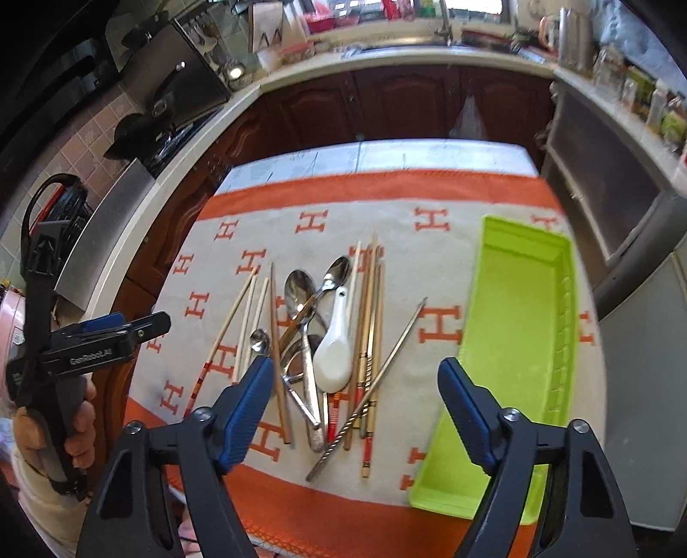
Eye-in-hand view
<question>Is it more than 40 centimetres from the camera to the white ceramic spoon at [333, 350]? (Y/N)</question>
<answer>N</answer>
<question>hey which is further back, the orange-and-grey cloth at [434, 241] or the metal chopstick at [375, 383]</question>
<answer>orange-and-grey cloth</answer>
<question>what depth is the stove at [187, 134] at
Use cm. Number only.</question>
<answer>59.0</answer>
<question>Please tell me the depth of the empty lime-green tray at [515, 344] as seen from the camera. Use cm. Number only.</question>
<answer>23.2</answer>
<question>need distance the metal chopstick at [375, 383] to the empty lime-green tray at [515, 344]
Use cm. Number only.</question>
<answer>15.0</answer>
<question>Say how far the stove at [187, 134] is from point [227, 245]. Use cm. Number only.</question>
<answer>55.4</answer>
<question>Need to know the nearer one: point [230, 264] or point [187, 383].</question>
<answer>point [187, 383]</answer>
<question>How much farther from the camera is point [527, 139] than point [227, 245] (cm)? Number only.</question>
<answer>32.5</answer>
